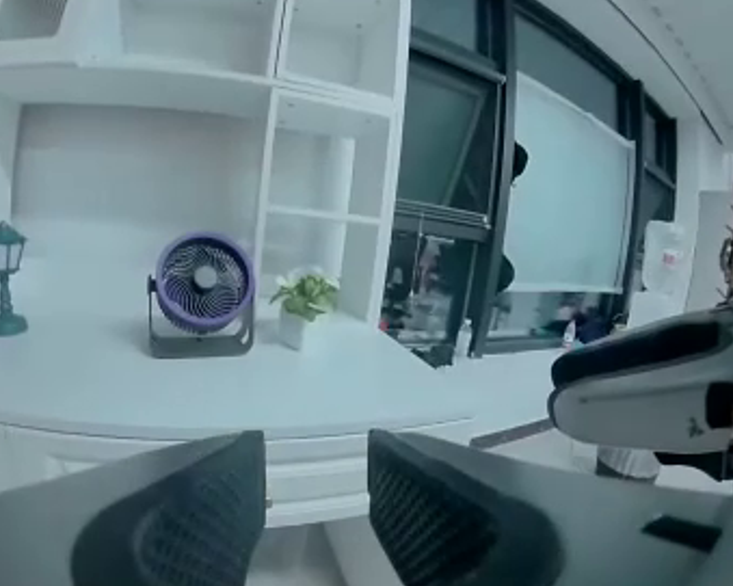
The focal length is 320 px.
Find the real distance, not the image one, between the spot at pixel <470, 189> and the spot at pixel <340, 174>. No need to be exact.

Approx. 1011 millimetres.

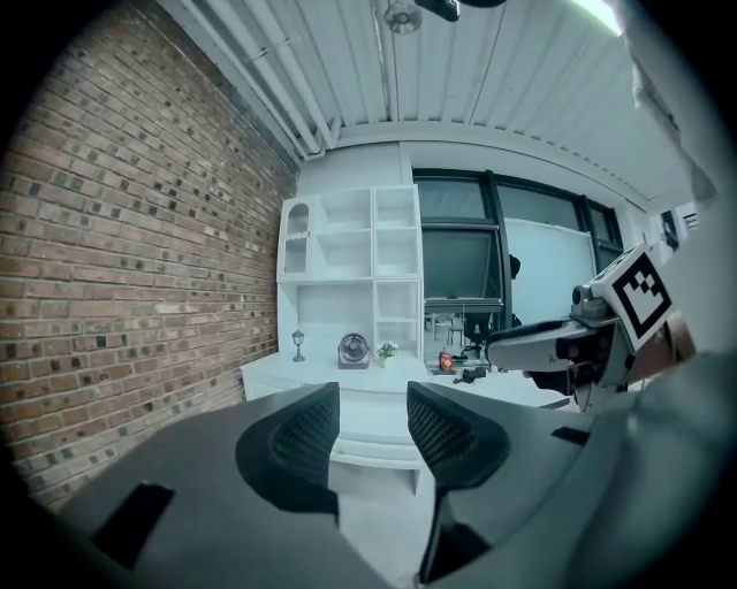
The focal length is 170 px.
Find the real distance, not the image one, between the spot at pixel <381, 244> and the spot at pixel <496, 352>. No need to be exact.

Approx. 1203 millimetres.

